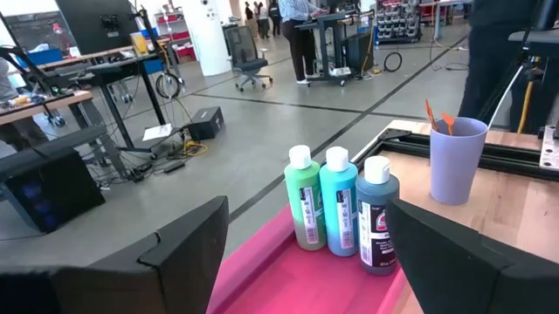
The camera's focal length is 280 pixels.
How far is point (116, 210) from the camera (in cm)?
222.8
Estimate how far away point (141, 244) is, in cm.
6.8
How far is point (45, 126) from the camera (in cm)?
308.6
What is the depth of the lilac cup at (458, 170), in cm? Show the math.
Actual span: about 14.4 cm
Endpoints: (458, 117), (458, 204)
Span in pixels = 204 - 117 = 87 px
Depth = focal length * actual span / span in pixels = 280 * 14.4 / 87 = 46.3 cm
